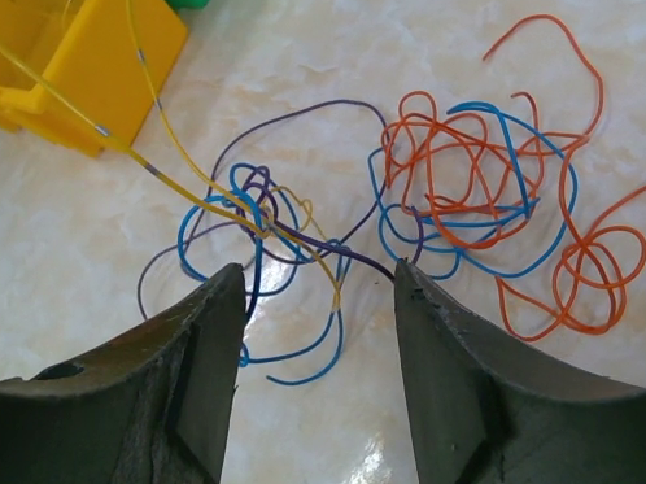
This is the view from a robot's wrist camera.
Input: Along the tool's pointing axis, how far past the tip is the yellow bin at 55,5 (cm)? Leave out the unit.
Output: 30.1
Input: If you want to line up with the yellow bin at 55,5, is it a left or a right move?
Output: left
